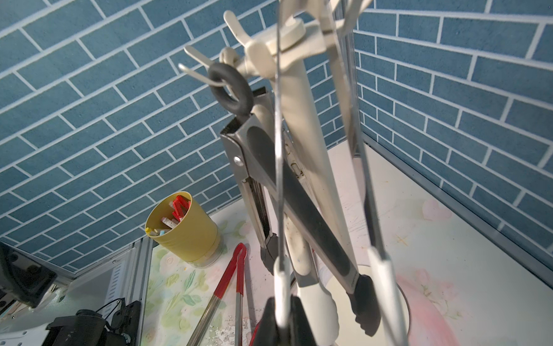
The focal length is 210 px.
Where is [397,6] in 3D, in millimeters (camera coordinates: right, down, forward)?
(220, -280, 398)

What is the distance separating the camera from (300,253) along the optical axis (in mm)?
150

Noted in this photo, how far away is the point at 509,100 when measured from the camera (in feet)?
0.975

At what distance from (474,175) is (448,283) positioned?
0.192m

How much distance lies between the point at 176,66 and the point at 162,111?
4.08 inches

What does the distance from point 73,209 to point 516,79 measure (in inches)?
36.67

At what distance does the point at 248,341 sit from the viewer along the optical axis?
389mm

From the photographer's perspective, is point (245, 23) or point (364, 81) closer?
point (245, 23)

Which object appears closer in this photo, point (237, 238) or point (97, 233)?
point (237, 238)

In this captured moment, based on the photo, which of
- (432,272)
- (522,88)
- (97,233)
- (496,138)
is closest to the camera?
(522,88)

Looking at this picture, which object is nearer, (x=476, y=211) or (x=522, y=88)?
(x=522, y=88)

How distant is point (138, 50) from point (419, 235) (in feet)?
2.181

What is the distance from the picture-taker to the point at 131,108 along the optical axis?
49.5cm

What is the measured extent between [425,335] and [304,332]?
0.378 meters

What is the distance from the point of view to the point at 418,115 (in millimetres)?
459

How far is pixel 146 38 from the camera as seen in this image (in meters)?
0.443

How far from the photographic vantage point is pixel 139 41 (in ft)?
1.449

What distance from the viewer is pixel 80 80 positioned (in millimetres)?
442

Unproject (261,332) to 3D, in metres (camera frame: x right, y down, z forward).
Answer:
(-0.005, 0.051, 0.070)

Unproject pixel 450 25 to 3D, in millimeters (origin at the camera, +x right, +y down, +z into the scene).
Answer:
(263, -206, 329)

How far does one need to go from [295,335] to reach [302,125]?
90 mm

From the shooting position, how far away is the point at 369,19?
1.556 ft

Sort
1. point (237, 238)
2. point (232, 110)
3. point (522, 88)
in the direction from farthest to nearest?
point (237, 238), point (522, 88), point (232, 110)
